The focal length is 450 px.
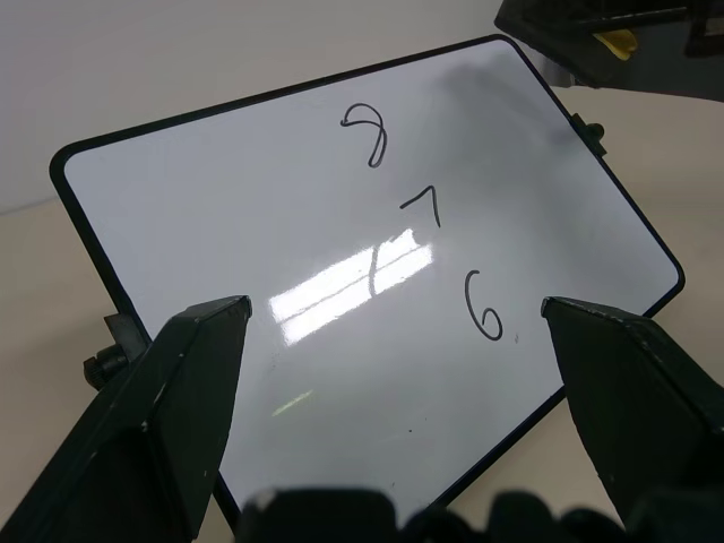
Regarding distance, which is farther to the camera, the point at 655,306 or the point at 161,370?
the point at 655,306

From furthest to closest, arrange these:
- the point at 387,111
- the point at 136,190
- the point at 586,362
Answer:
the point at 387,111, the point at 136,190, the point at 586,362

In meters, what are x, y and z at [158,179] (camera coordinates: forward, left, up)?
(0.176, 0.080, 0.038)

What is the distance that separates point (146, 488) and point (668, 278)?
0.301 m

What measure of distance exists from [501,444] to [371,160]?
144mm

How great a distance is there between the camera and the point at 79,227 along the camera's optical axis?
16.1cm

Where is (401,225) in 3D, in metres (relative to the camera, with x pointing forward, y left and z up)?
(0.214, -0.019, 0.023)

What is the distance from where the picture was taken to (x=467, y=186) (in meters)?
0.238

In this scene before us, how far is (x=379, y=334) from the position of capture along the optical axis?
0.192 m

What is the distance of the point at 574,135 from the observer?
28.3cm

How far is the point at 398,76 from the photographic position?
0.246 metres

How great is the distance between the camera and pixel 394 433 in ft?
0.601

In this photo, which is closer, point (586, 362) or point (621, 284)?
point (586, 362)

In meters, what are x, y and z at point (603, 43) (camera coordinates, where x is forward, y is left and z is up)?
(0.207, -0.113, 0.108)

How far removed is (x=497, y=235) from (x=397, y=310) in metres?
0.075

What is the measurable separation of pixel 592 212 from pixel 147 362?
0.267 meters

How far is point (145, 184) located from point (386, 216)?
0.104 metres

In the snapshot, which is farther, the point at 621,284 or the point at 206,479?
the point at 621,284

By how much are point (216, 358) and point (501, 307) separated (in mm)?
167

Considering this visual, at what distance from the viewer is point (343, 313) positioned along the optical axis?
0.620 feet

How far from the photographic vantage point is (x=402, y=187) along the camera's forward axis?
0.222 m

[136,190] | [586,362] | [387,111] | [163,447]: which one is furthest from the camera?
[387,111]

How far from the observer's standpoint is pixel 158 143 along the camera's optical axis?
0.181m
